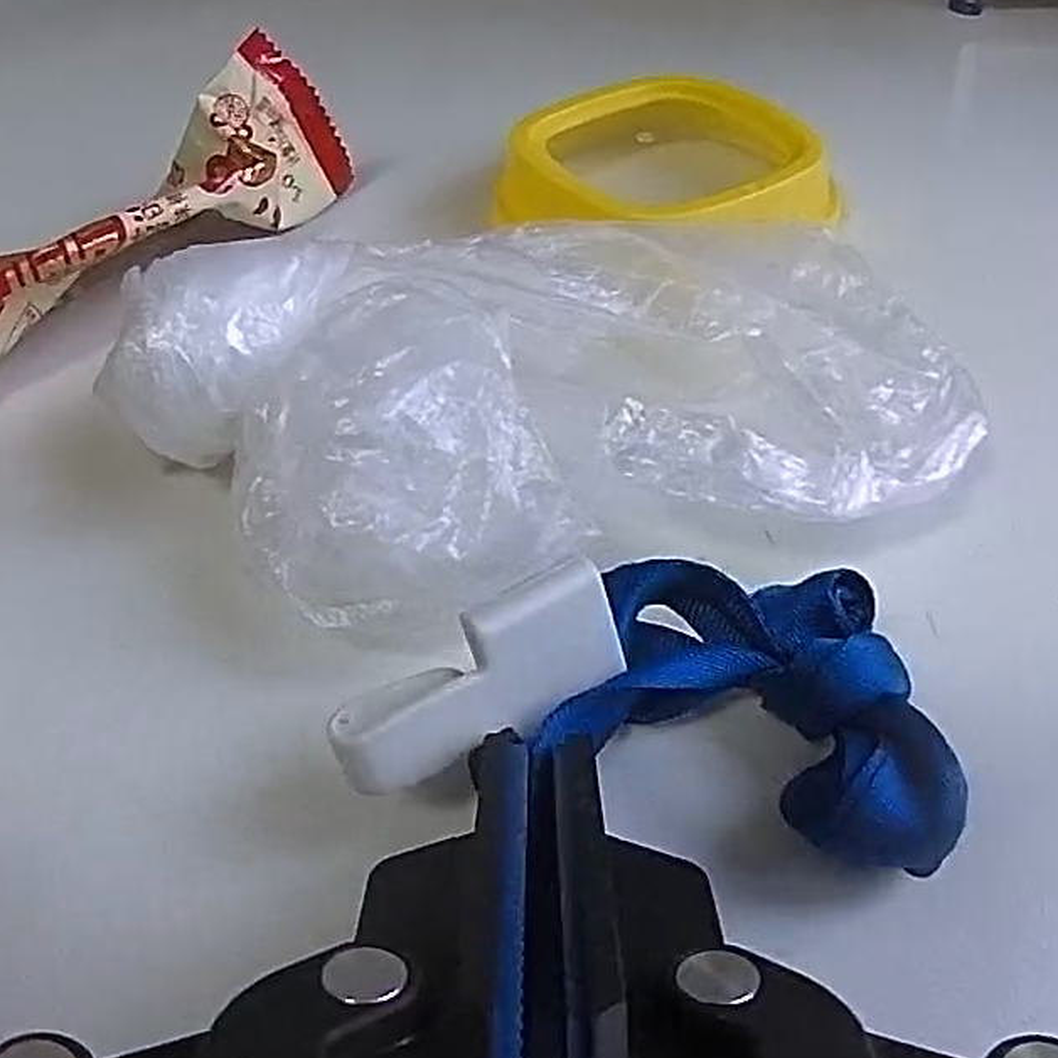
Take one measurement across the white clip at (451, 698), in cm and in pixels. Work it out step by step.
True span ≈ 3.7 cm
Edges: (338, 764), (608, 607)
Span in pixels = sqrt((608 - 338)^2 + (764 - 607)^2) = 312 px
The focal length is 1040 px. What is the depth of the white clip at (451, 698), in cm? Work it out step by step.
Distance = focal length * true span / span in pixels = 1040 * 3.7 / 312 = 12.3 cm
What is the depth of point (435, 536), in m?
0.130
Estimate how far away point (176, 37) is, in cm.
34.6
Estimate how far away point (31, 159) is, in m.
0.286
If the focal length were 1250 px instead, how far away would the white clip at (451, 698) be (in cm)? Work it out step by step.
Distance = focal length * true span / span in pixels = 1250 * 3.7 / 312 = 14.8 cm
